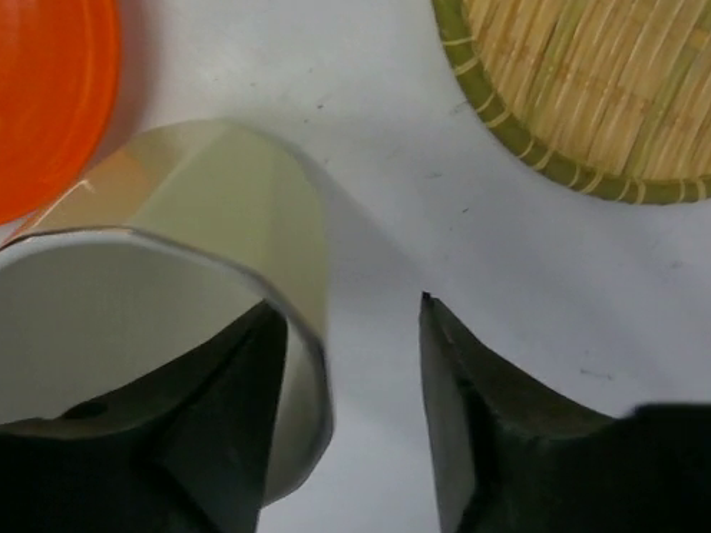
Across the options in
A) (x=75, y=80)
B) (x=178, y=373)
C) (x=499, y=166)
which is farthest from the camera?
(x=499, y=166)

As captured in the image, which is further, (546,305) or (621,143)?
(546,305)

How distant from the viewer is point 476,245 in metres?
0.230

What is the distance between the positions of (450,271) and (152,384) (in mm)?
164

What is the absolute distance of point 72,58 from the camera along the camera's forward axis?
17.9 cm

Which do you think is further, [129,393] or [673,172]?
[673,172]

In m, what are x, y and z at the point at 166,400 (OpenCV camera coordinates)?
(-0.026, 0.019, 0.080)

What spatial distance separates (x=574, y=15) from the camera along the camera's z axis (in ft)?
0.579

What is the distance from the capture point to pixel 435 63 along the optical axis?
0.634 feet

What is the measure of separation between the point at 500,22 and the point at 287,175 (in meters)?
0.084

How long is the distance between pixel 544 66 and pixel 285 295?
12.6 centimetres

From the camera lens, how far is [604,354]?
0.262 meters

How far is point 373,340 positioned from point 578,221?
3.96 inches

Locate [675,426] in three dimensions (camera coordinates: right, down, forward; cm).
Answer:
(1.9, 0.9, 3.3)

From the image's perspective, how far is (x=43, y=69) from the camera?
182 mm

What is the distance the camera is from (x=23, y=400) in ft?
0.424

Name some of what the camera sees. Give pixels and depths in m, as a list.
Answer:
- tan woven-look round plate (632,26): 0.180 m

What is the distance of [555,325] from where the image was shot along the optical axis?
252mm
